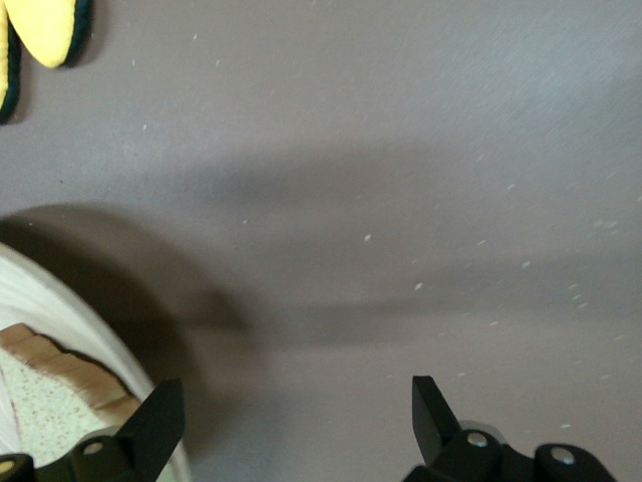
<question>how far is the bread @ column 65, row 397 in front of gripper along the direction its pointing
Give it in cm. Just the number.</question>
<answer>3.5</answer>
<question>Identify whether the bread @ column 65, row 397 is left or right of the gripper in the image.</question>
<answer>left</answer>
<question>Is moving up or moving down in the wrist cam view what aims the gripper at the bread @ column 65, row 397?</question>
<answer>down</answer>
